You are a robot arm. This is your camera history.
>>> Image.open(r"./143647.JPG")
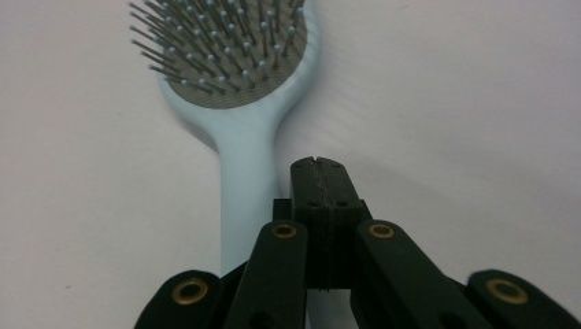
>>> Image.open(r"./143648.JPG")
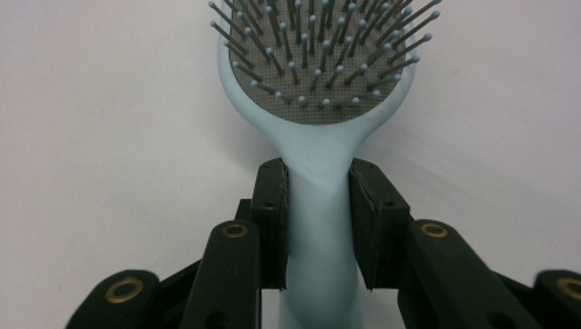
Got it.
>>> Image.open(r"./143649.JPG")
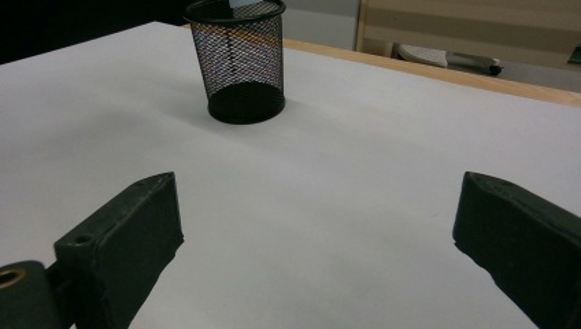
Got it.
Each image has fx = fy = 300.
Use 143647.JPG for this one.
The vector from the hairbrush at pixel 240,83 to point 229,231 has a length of 2.1in.
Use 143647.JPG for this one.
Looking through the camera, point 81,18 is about 6.3in away.
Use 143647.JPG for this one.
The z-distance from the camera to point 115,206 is 5.0in.
